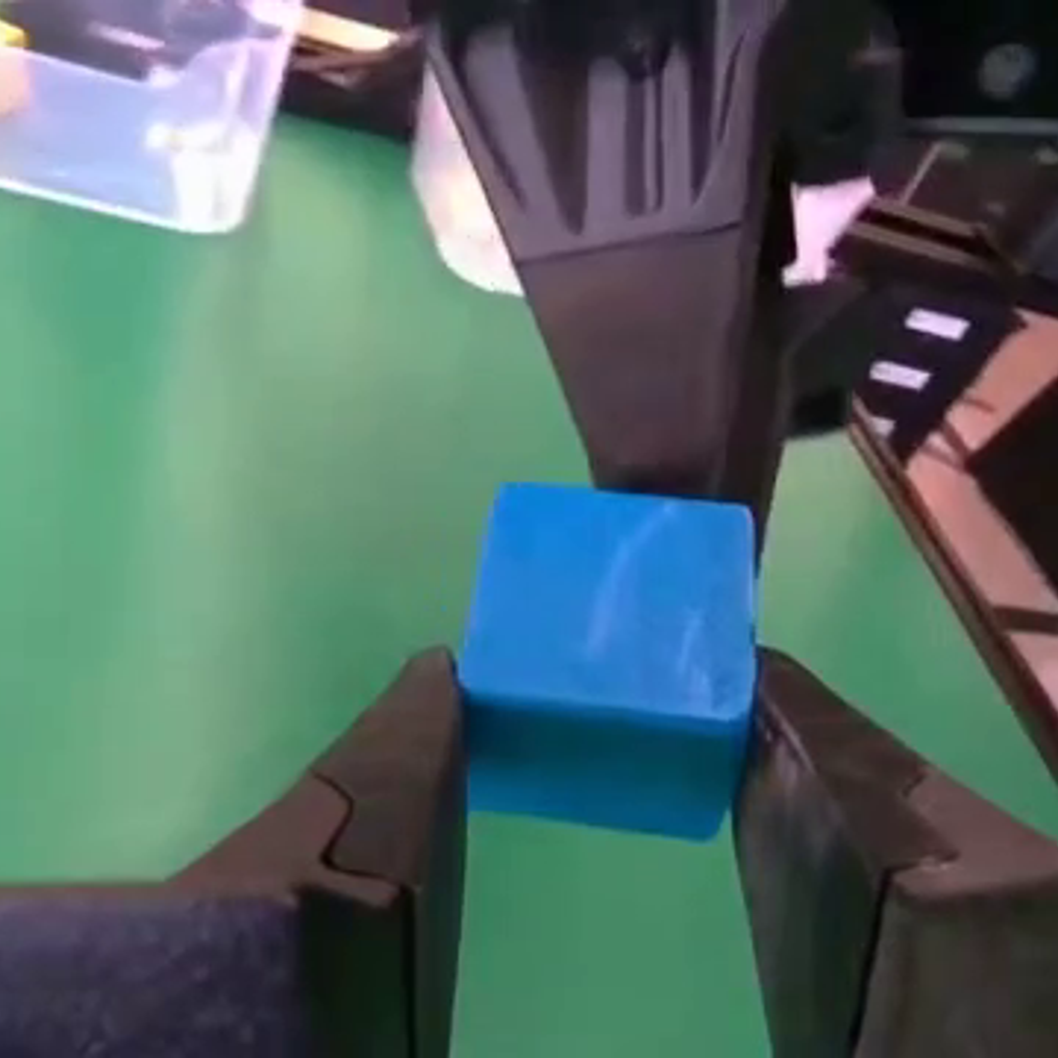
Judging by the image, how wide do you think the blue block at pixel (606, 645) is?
Approx. 2.9 cm.
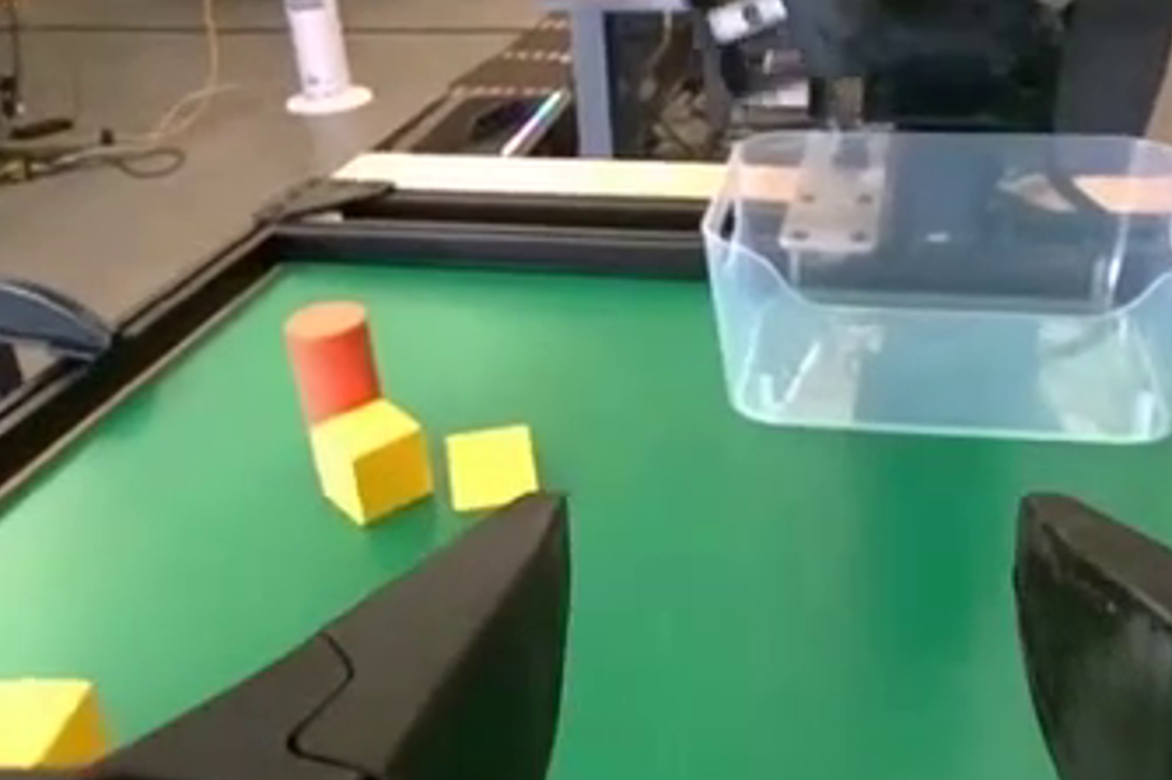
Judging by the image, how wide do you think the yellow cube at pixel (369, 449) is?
Approx. 4.0 cm.
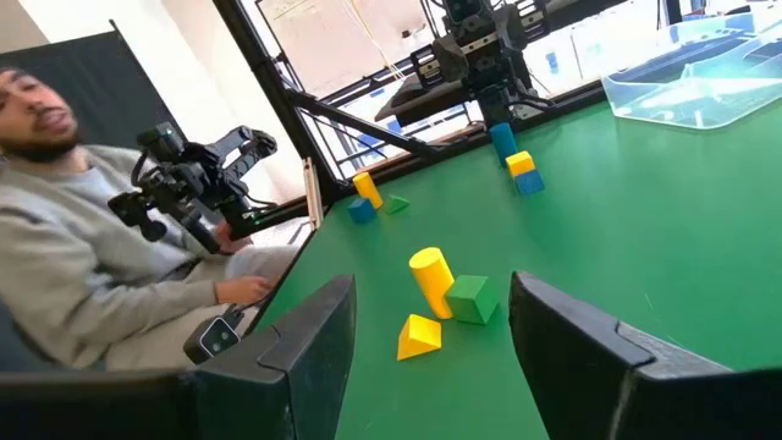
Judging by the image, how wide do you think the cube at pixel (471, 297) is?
Approx. 4.5 cm.
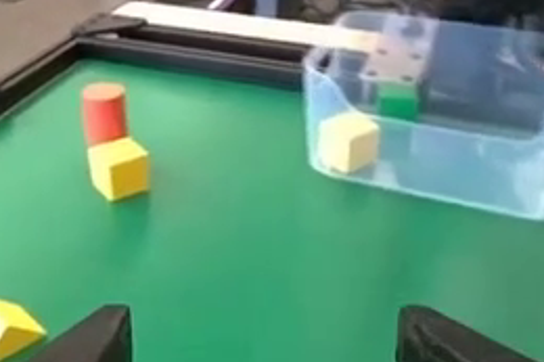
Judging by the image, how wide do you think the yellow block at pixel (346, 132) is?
Approx. 4.0 cm.
